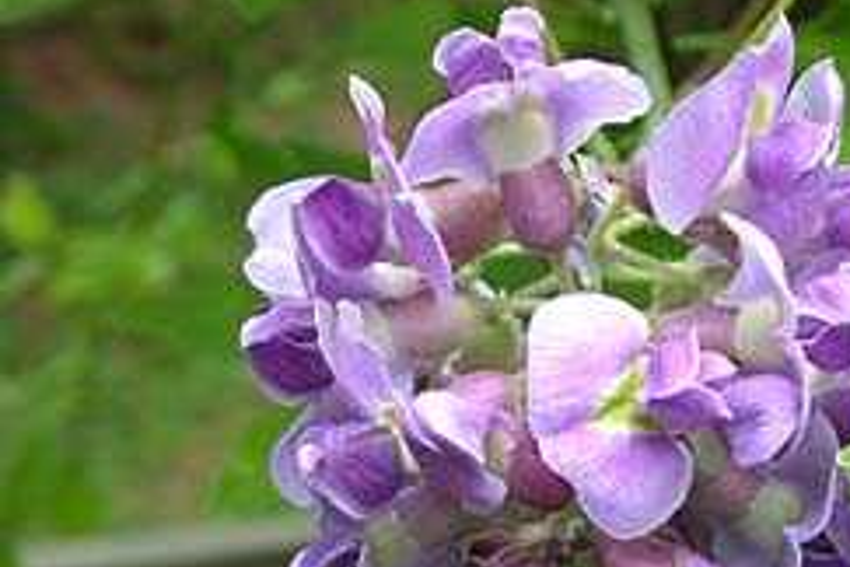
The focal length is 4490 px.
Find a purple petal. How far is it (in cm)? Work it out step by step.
Pixel: (701, 145)
Opposite edges: (662, 222), (746, 54)
Span in pixels = sqrt((746 - 662)^2 + (222 - 54)^2) = 188 px
Actual span: about 1.7 cm
Distance = focal length * actual span / span in pixels = 4490 * 1.7 / 188 = 40.6 cm
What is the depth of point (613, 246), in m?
0.420
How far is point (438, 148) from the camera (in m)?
0.413
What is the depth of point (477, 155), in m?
0.414
